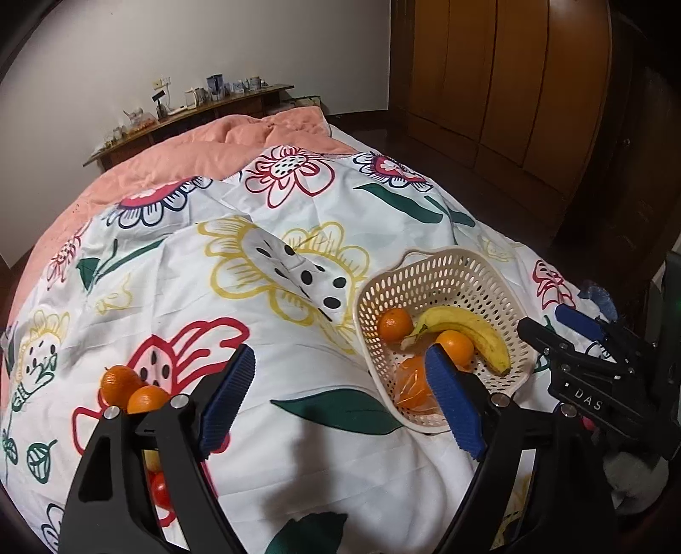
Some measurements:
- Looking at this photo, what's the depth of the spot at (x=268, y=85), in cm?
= 209.2
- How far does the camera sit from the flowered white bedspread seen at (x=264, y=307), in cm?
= 20.4
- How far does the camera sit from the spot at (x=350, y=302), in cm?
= 31.9
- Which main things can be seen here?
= There is a bed with a flowered cover, a basket, a banana, several orange fruits, gripper fingers, a cluttered shelf and a wooden cupboard.
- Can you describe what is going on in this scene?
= A bed with a white flowered cover is in view, with a plastic basket of fruit and some loose fruit lying on it. Black gripper fingers with blue pads reach in from the bottom and right. Behind the bed are a cluttered shelf against a pale wall and a tall wooden cupboard.
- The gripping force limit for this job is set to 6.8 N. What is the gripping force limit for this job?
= The gripping force limit is 6.8 N.
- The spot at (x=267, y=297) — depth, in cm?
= 21.4
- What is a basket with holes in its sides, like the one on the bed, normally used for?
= It is normally used for holding or carrying things such as fruit.
